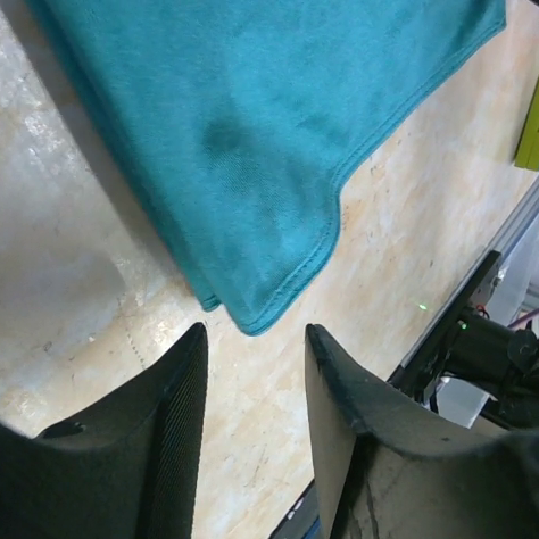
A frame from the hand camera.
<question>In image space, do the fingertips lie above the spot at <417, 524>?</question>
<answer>Yes.</answer>
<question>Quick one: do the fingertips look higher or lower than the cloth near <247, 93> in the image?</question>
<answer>The fingertips are lower in the image.</answer>
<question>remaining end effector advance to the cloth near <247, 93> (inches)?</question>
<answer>2.2 inches along the approach axis.</answer>
